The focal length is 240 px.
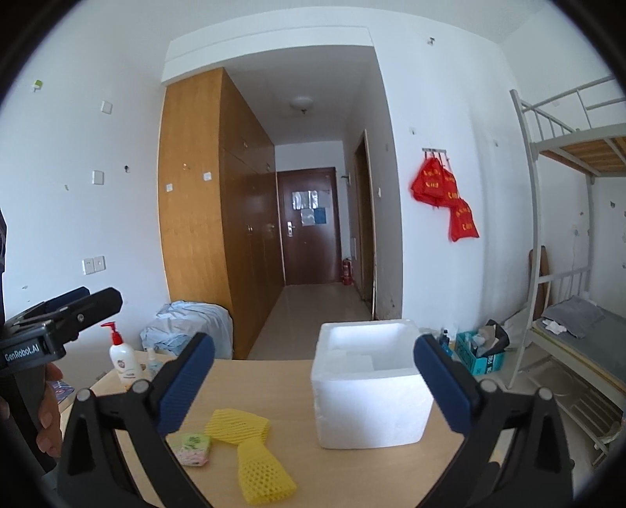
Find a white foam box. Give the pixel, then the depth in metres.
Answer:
[370,385], 0.268 metres

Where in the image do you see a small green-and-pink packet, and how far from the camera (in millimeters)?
[194, 449], 276 millimeters

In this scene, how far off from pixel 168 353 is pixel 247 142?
2.137 metres

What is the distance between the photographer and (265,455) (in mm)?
265

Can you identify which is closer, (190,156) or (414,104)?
(414,104)

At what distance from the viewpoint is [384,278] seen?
2037 mm

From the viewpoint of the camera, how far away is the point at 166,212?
1624mm

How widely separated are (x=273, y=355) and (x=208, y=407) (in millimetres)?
1649

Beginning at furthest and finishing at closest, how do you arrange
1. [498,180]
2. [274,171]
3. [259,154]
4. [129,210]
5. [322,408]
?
[274,171] → [259,154] → [498,180] → [129,210] → [322,408]

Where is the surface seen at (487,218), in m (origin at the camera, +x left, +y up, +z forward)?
(-1.333, 0.369, 1.469)

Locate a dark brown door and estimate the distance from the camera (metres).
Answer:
(307,227), 4.116 metres

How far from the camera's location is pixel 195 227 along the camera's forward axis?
164.3 cm

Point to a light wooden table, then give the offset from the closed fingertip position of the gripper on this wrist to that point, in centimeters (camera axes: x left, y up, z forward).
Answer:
(274, 375), offset (9.8, -23.2, 41.0)

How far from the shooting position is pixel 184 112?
1.467m

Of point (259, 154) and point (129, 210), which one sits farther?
point (259, 154)

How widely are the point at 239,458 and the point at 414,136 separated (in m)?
1.830

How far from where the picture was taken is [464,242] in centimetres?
150.9

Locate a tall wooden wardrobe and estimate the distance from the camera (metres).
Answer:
(196, 203), 1.611 metres

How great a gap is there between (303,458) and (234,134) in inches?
90.20

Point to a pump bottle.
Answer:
(123, 358)

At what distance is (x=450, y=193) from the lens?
1.345 m

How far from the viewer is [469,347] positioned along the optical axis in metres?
1.419

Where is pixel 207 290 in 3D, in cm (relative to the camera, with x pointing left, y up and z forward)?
(82.6, -19.3, 173.0)
